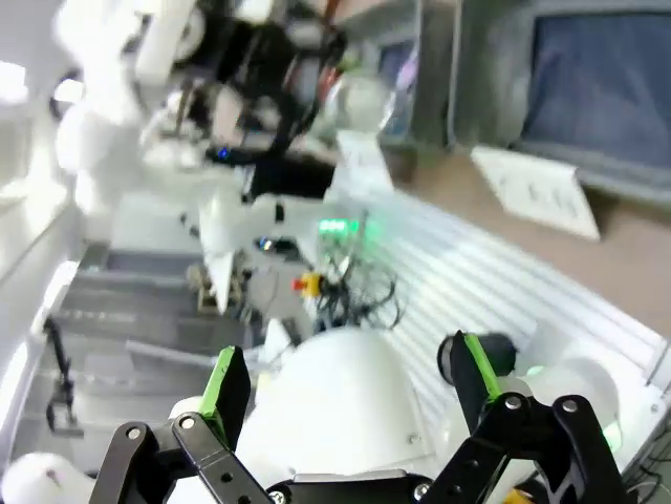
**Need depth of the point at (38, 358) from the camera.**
Roughly 2907 millimeters.

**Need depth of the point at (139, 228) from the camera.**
Roughly 5588 millimeters.

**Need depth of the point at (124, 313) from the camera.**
Roughly 4328 millimeters.

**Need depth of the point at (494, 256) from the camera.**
Roughly 604 millimeters.

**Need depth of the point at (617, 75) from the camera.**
Roughly 278 millimeters.

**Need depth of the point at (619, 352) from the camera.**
Roughly 380 millimeters.

